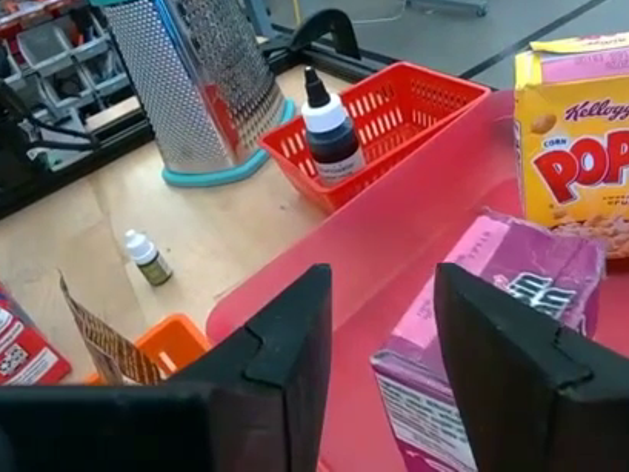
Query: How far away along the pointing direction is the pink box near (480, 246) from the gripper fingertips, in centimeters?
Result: Around 4.6 cm
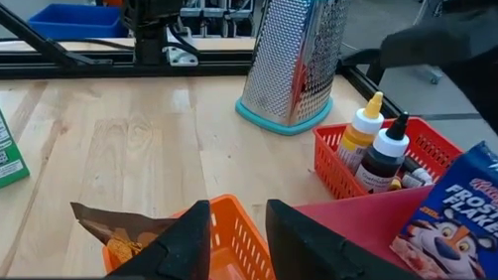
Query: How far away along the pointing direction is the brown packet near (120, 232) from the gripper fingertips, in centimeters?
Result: Around 6.7 cm
